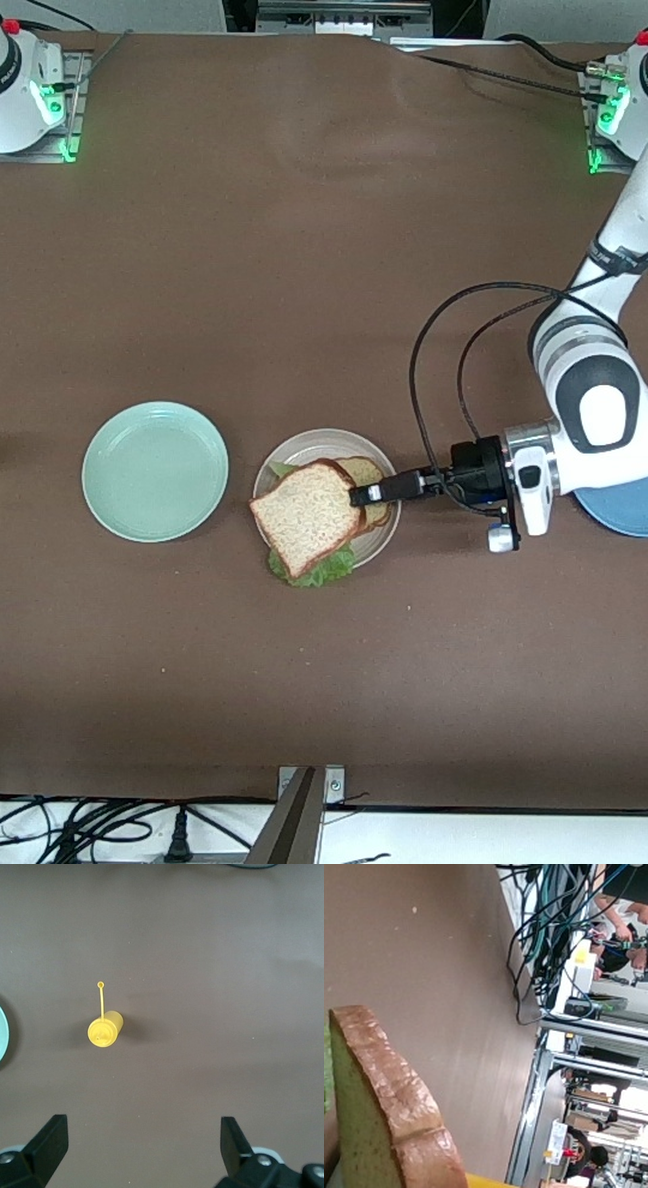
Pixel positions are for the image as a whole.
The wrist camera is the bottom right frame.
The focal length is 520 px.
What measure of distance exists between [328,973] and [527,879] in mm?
594

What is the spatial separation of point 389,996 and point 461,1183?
0.28 m

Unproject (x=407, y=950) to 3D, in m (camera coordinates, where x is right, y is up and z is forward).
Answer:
(-0.064, 0.061, 0.434)

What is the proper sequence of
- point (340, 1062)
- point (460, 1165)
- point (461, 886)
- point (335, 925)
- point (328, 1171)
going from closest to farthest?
1. point (460, 1165)
2. point (340, 1062)
3. point (335, 925)
4. point (328, 1171)
5. point (461, 886)

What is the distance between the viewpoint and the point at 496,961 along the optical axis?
76.2cm

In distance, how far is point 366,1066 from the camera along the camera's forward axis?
0.17 meters

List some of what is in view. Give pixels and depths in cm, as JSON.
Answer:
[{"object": "slice", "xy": [393, 1165], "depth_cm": 15.2}]

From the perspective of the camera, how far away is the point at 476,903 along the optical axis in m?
0.60

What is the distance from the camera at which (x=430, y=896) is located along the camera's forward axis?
18.12 inches

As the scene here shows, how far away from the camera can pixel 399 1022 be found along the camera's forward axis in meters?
0.45

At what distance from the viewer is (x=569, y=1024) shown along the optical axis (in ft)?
4.45

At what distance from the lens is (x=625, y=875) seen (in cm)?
97.5

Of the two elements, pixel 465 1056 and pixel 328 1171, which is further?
pixel 465 1056

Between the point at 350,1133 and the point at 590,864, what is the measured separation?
0.97m

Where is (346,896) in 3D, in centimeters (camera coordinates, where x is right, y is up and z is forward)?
(-8.6, 7.8, 32.4)

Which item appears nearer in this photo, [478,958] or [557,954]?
[478,958]

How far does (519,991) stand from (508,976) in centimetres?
11.0

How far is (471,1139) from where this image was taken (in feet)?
2.70
